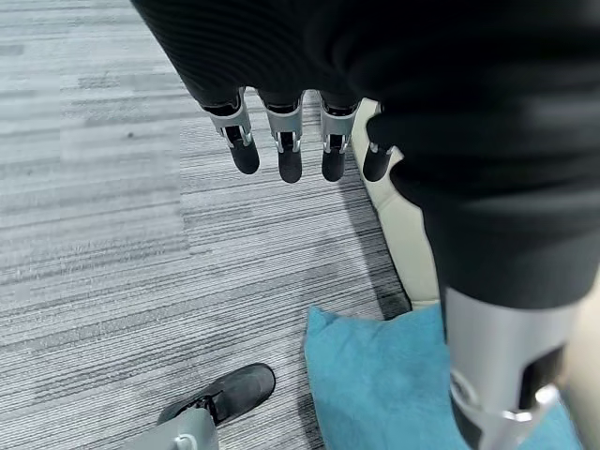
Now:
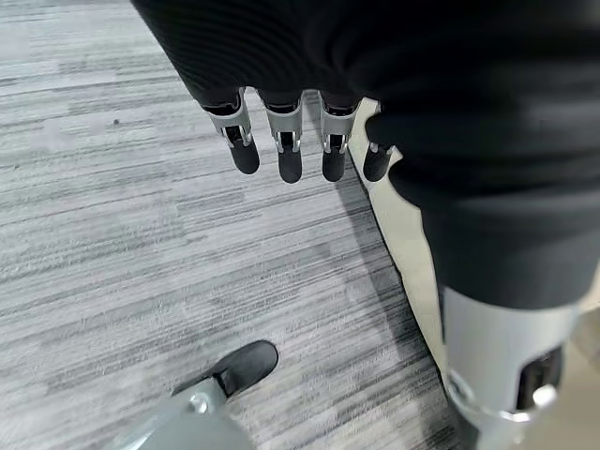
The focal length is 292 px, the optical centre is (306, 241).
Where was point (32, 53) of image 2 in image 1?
[57, 66]
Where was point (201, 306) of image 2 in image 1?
[198, 322]
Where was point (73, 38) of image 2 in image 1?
[98, 54]
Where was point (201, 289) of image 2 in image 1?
[200, 304]
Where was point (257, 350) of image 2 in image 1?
[253, 373]
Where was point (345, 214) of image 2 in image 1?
[354, 234]
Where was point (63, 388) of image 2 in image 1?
[49, 398]
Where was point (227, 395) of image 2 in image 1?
[217, 422]
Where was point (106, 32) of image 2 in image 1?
[130, 50]
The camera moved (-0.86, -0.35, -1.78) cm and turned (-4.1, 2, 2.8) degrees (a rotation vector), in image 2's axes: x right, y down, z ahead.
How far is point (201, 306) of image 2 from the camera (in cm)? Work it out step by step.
Same point in image 1: (198, 322)
Lens distortion: small
Corrected for the turn = (198, 322) rotated by (4.1, -2, -2.8) degrees = (192, 306)
Parallax in x = 192 - 201 = -9 px, too small to triangulate
Depth by eye ≈ 55.1 cm
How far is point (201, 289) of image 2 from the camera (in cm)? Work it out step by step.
Same point in image 1: (200, 304)
Lens distortion: small
Corrected for the turn = (200, 304) rotated by (4.1, -2, -2.8) degrees = (193, 288)
Parallax in x = 193 - 201 = -8 px, too small to triangulate
Depth by eye ≈ 55.7 cm
